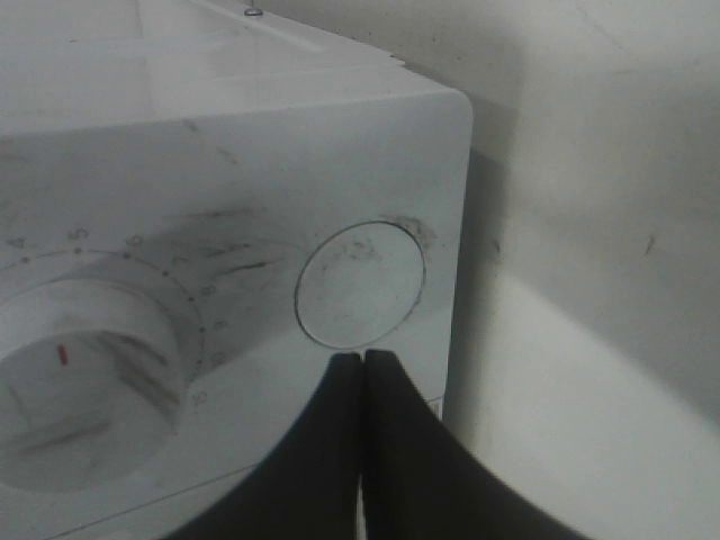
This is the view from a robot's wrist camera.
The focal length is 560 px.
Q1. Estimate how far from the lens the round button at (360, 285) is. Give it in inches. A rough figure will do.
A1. 5

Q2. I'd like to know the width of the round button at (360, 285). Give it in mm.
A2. 35

